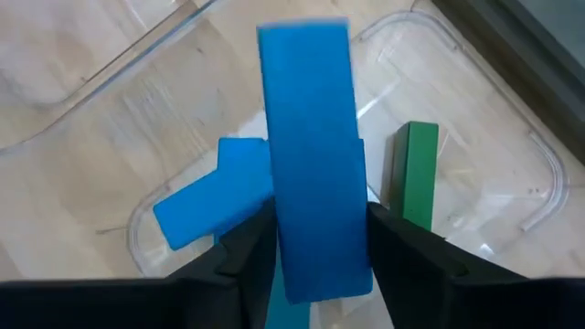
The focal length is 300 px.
Which way to the green block located at [416, 174] from the tool tip, left or right?
A. left B. right
B
In the left-right direction, how far is the long blue block located at [311, 155] from the fingers?
Left by 5 mm.
In the tool frame, what's the up/down move from the current aim to the long blue block located at [311, 155]?
A. up by 25 mm B. down by 25 mm
A
At what distance from the camera does the green block located at [416, 174] appear?
A. 144 mm B. 72 mm
A
